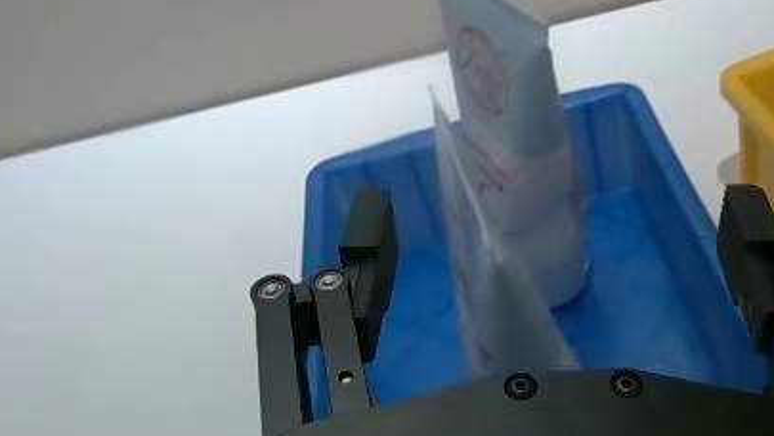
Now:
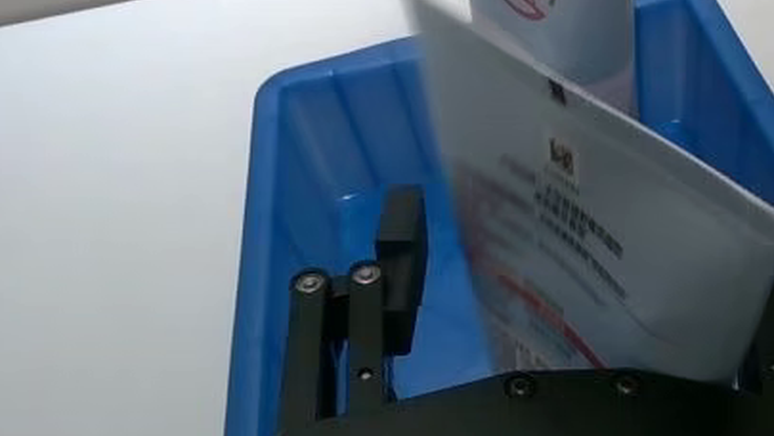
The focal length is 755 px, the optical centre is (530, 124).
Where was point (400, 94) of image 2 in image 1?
[414, 175]
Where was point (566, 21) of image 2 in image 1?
[516, 116]
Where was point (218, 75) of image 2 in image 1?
[269, 168]
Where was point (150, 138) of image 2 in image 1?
[217, 220]
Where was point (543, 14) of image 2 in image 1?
[502, 112]
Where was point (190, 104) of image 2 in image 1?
[247, 192]
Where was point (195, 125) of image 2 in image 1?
[253, 208]
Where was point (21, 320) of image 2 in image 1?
[125, 361]
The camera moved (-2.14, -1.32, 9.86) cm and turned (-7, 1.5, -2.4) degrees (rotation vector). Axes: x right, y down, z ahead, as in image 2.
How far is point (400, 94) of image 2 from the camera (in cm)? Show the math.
Match in image 1: (414, 175)
Lens distortion: small
With the camera's turn undone = (414, 175) rotated by (7, -1.5, 2.4) degrees = (394, 77)
Shift in y = 77 − 94 = -17 px
Pixels from centre = 77 − 124 = -47 px
Depth = (focal length × move down − pixels from centre × move ahead) / shift = (755 × (-1.32) − (-47) × 9.86) / (-17) = (-996.6 − (-463.42)) / (-17) = -533.18 / (-17) = 31.4 cm
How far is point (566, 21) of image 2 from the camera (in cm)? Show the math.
Match in image 1: (516, 116)
Lens distortion: small
With the camera's turn undone = (516, 116) rotated by (7, -1.5, 2.4) degrees = (498, 22)
Shift in x = 498 − 566 = -68 px
Pixels from centre = 498 − 530 = -32 px
Depth = (focal length × move right − pixels from centre × move ahead) / shift = (755 × (-2.14) − (-32) × 9.86) / (-68) = (-1615.7 − (-315.52)) / (-68) = -1300.18 / (-68) = 19.1 cm
